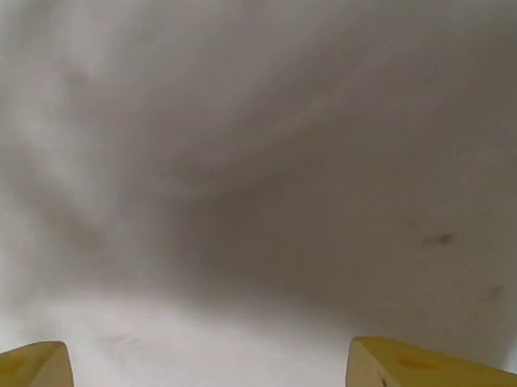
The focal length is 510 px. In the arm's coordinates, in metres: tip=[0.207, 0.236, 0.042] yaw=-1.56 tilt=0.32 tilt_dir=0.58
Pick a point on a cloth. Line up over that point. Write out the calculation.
Cloth: pixel (195, 120)
Where the gripper would land: (231, 290)
Error right in the picture ≈ -0.008 m
Error up in the picture ≈ 0.042 m
Picture right, in the arm's axes = (cos(yaw), sin(yaw)) = (cos(-1.56), sin(-1.56)) = (0.011, -1.000)
Picture up, in the arm's axes = (-sin(yaw), cos(yaw)) = (1.000, 0.011)
Move = error right × picture right + error up × picture up = -0.008 × (0.011, -1.000) + 0.042 × (1.000, 0.011) = (0.042, 0.008) m
Goal = tip + move = (0.207, 0.236) + (0.042, 0.008) = (0.249, 0.244) m
Distance to move = √(0.042² + 0.008²) = 0.043 m
Lined up before moving (within 0.02 m)? 0.043 ≥ 0.02, so no
